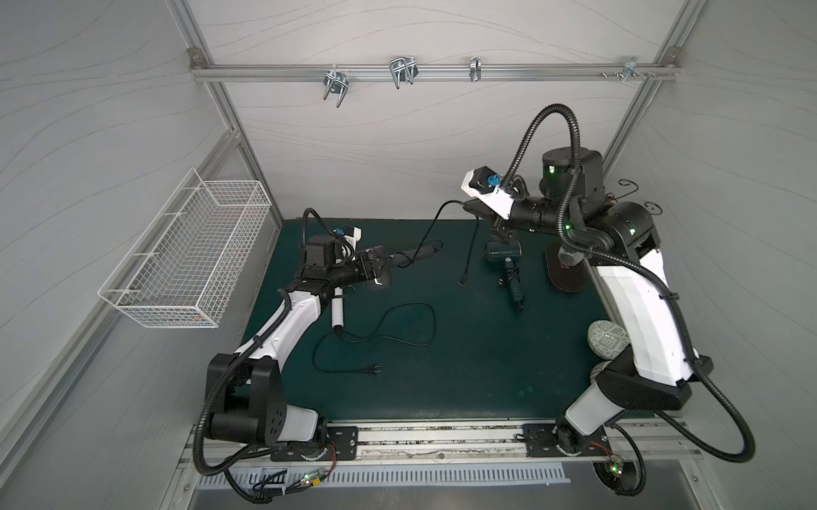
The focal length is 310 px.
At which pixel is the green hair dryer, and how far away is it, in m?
(519, 294), 0.991 m
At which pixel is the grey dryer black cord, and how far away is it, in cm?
(521, 345), 91.7 cm
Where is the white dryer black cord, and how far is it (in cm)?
(376, 375), 85.6 cm
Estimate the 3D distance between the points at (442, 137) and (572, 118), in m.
0.676
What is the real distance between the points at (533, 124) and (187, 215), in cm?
76.0
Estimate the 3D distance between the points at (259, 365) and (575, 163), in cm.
50.0
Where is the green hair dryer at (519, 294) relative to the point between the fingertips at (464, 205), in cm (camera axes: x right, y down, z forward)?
23.7, 22.4, 40.6
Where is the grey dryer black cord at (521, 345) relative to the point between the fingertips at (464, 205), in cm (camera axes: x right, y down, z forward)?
21.8, 36.4, 33.2
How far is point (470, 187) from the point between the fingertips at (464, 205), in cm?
12.1
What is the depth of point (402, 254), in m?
0.872
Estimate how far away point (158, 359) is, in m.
0.673
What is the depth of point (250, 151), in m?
1.007
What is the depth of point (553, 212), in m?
0.450
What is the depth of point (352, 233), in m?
0.788
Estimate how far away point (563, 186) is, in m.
0.413
